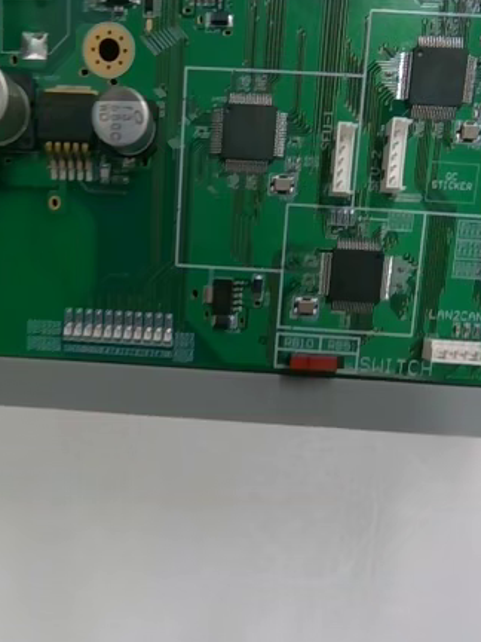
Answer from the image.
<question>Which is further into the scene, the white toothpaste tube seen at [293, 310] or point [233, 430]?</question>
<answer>not in this picture</answer>
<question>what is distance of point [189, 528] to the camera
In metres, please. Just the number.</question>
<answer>0.262</answer>
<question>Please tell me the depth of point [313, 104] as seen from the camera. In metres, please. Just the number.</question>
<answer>0.113</answer>
